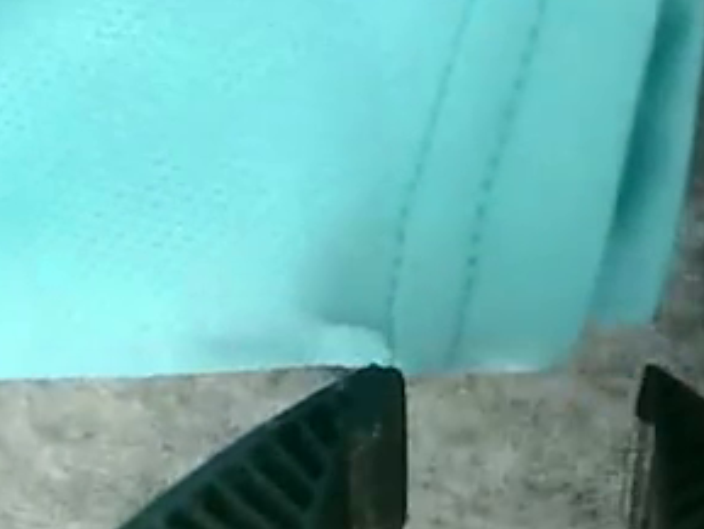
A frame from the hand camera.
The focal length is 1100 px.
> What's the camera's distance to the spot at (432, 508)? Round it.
approximately 16 cm
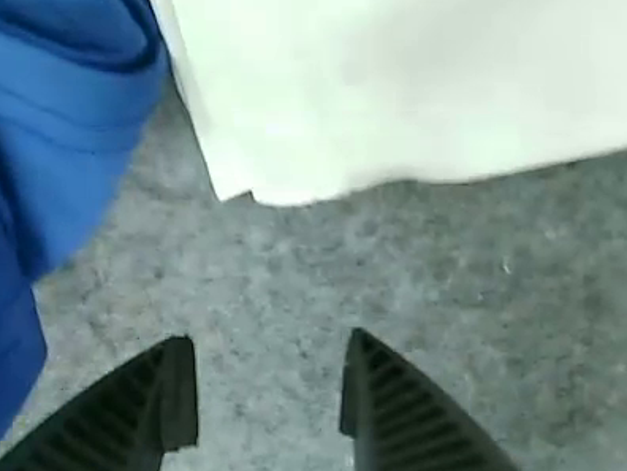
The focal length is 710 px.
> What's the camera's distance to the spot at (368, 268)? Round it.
approximately 17 cm
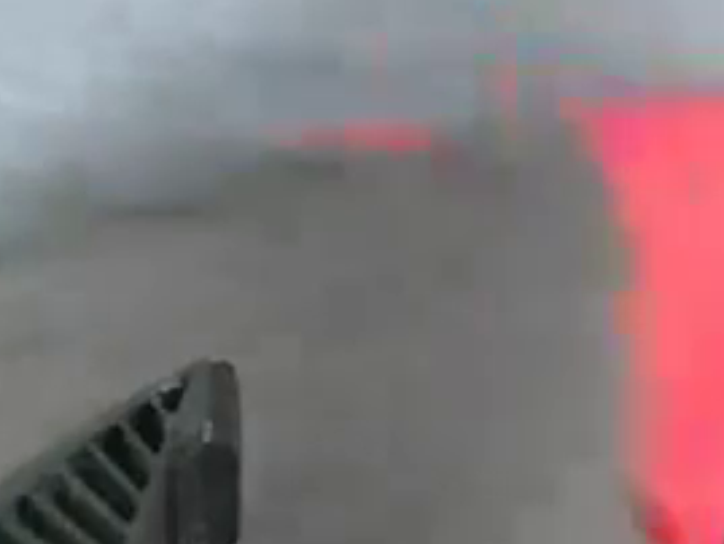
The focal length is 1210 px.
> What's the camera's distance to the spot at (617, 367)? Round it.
approximately 22 cm
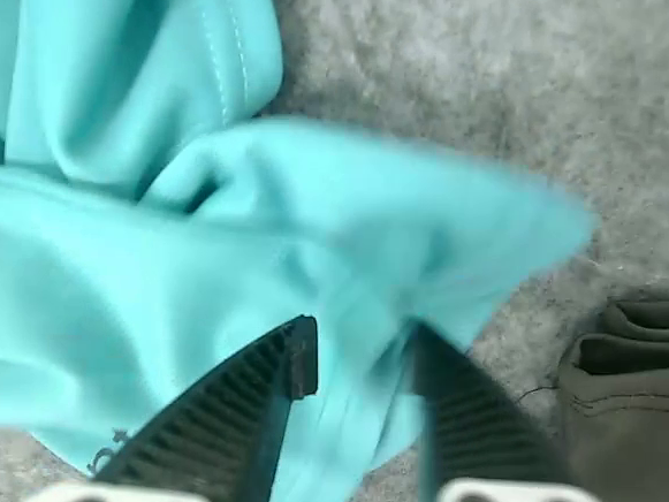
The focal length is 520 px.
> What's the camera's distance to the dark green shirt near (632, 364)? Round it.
approximately 14 cm
